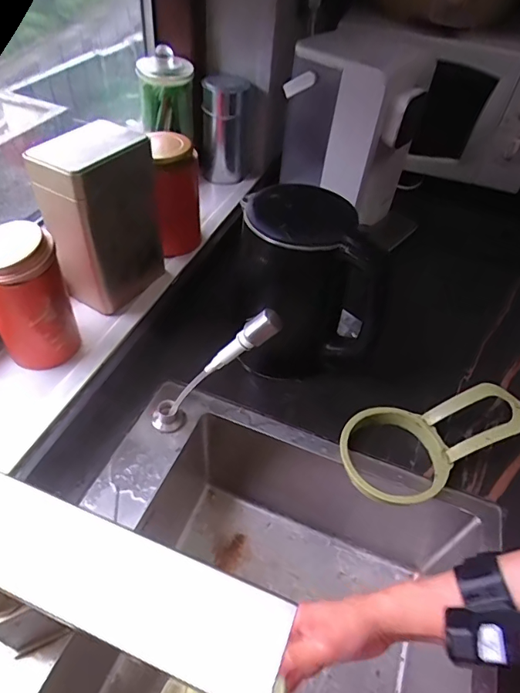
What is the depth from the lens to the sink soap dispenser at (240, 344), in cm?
51.7
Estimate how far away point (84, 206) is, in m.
0.551
